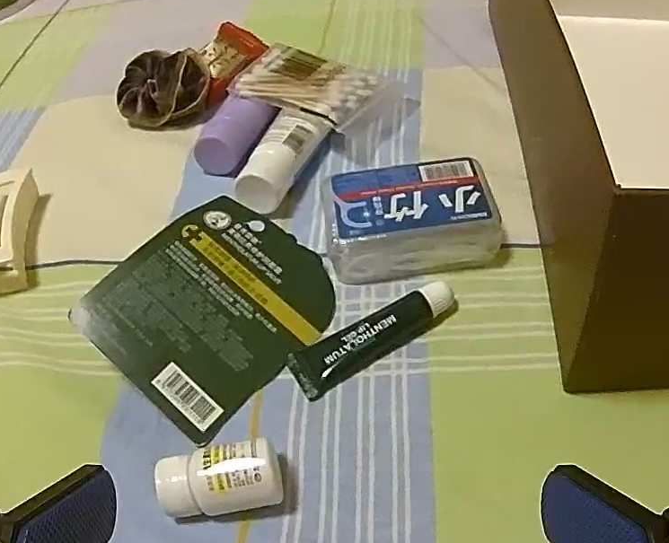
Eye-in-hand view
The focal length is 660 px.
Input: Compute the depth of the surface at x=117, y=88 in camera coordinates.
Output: about 48.9 centimeters
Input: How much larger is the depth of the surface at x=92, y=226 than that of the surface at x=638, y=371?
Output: about 12.7 centimeters
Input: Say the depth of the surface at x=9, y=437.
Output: about 29.4 centimeters
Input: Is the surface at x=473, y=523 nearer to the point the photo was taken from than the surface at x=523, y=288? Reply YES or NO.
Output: YES
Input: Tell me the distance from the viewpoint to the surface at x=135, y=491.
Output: about 27.0 centimeters
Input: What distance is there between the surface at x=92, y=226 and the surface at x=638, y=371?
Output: about 31.0 centimeters
